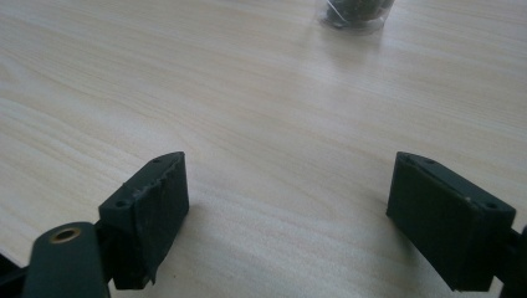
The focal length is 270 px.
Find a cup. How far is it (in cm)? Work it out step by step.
Location: (357, 13)
Endpoints: (320, 17), (385, 17)
Span in pixels = 385 - 320 = 65 px
Physical span ≈ 4.3 cm
Distance = focal length * physical span / span in pixels = 270 * 4.3 / 65 = 17.9 cm
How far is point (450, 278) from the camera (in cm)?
6.5
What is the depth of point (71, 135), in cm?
12.6
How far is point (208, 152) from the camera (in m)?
0.121
